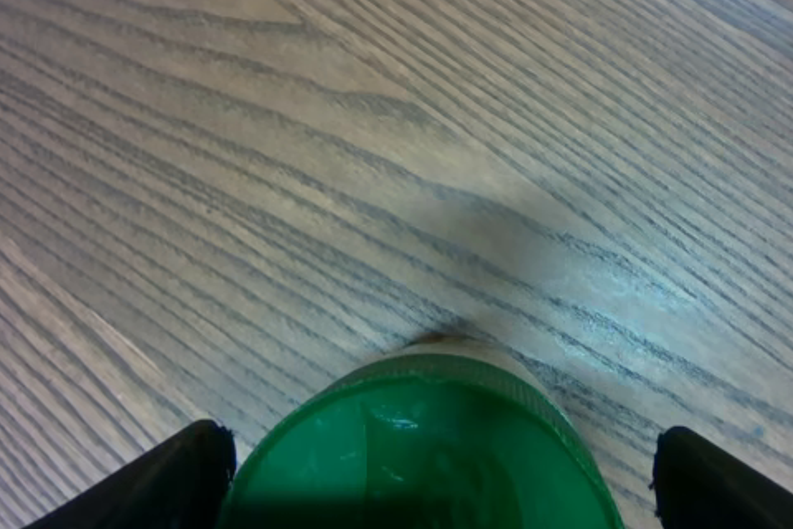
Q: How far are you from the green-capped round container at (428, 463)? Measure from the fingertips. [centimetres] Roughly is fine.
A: 2
